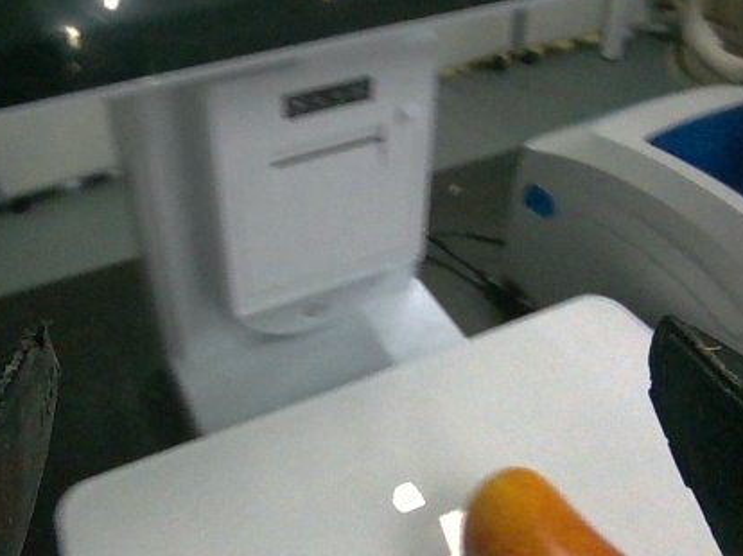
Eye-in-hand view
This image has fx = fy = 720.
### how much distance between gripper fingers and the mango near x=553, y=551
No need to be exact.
23 cm

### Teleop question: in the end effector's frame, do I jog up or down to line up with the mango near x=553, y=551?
down

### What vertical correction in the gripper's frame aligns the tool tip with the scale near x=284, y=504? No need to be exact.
24 cm down

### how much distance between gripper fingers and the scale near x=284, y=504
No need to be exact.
29 cm

